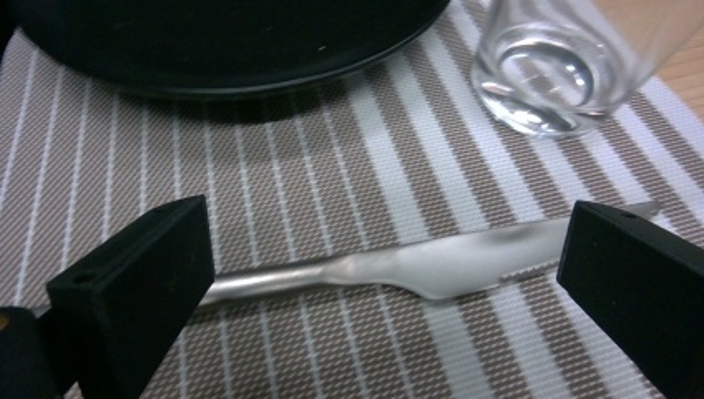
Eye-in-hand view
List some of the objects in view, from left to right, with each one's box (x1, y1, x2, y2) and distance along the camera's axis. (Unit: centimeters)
1. striped placemat: [0, 0, 704, 397]; 14.8 cm
2. black plate: [10, 0, 448, 96]; 16.0 cm
3. silver butter knife: [199, 201, 659, 308]; 12.0 cm
4. clear drinking glass: [472, 0, 704, 138]; 17.1 cm

